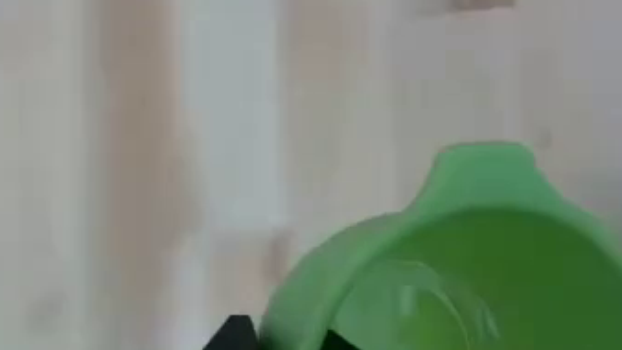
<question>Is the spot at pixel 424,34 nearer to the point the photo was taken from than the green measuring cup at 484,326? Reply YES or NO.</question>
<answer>NO</answer>
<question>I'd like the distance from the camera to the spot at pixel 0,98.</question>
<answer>9.3 inches</answer>
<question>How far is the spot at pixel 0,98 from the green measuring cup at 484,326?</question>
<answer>8.2 inches</answer>
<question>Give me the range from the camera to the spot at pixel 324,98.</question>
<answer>9.0 inches</answer>
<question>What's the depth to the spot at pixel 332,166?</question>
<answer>8.8 inches</answer>
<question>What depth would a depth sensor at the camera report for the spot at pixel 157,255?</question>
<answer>8.7 inches</answer>
